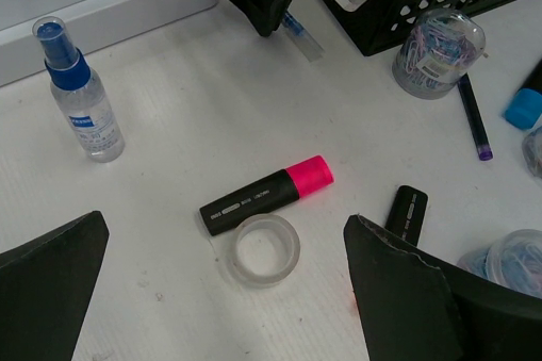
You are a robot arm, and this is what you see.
If this photo were printed on thin paper and held up to a light, would the pink highlighter at <304, 178> look to the right or left of the small spray bottle at <77, 87> when seen from the front? right
If the blue highlighter at <534, 97> and the pink highlighter at <304, 178> traded places, would the pink highlighter at <304, 178> then be on the right or left of the blue highlighter at <534, 97> in the photo? right
Once the picture is rotated 180 degrees, which would have the smaller top-origin y pixel value, the pink highlighter at <304, 178> or the small spray bottle at <77, 87>? the pink highlighter
Suppose the wrist-camera picture is spun 180 degrees. Of the pink highlighter at <304, 178> or the small spray bottle at <77, 87>, which ends up closer to the image's top? the pink highlighter
To shift a zoomed-in viewing window from the blue highlighter at <534, 97> over to the small spray bottle at <77, 87>, would the window move left or right? left
If someone wrongly assumed the blue highlighter at <534, 97> and the small spray bottle at <77, 87> were equally far from the camera, would they underestimate or overestimate how big the small spray bottle at <77, 87> is compared with the blue highlighter at <534, 97>? overestimate
